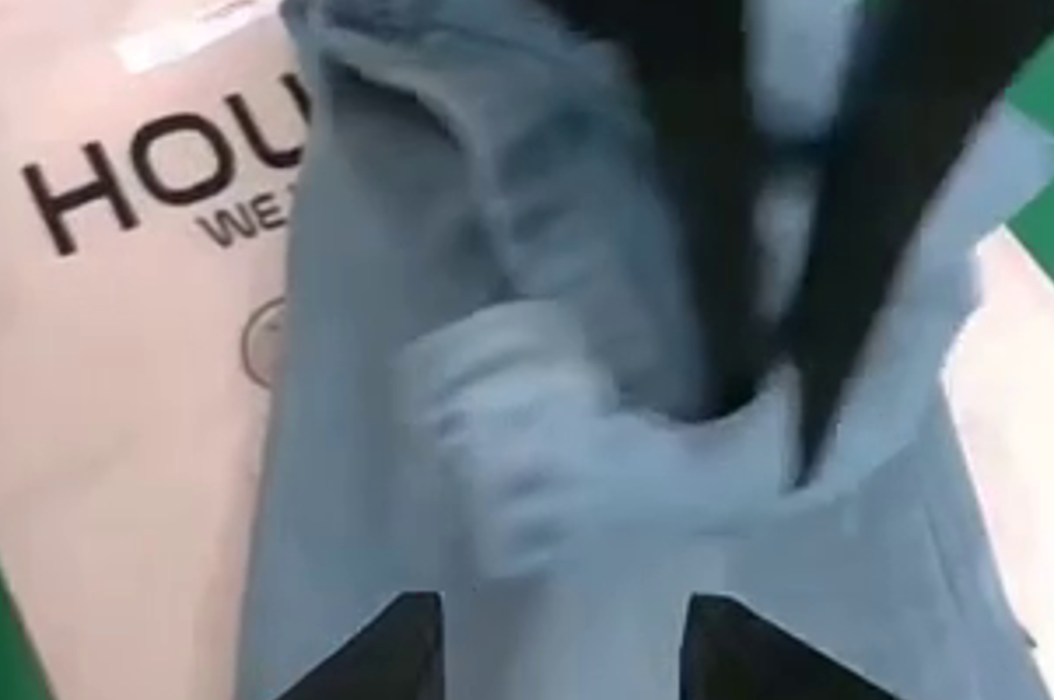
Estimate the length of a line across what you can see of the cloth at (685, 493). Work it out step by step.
True size ≈ 19.4 cm
Endpoints: (264, 493), (971, 493)
Size in the image = 971 − 264 = 707 px
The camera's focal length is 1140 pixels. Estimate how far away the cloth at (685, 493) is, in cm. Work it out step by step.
Distance = focal length × true size / size in the image = 1140 × 19.4 / 707 = 31.3 cm
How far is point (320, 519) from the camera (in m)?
0.29
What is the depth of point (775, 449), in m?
0.17
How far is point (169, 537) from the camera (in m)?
0.29
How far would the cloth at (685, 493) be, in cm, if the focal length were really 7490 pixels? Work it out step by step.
Distance = focal length × true size / size in the image = 7490 × 19.4 / 707 = 205.5 cm
